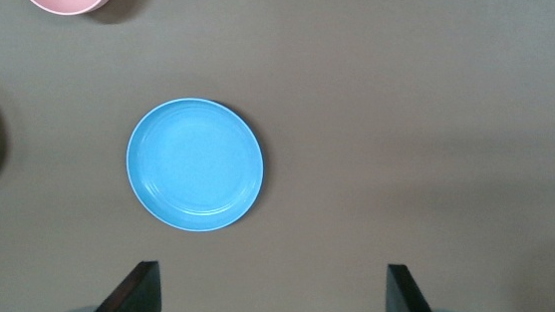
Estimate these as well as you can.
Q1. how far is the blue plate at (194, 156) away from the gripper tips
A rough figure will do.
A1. 44 centimetres

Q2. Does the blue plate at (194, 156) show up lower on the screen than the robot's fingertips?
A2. no

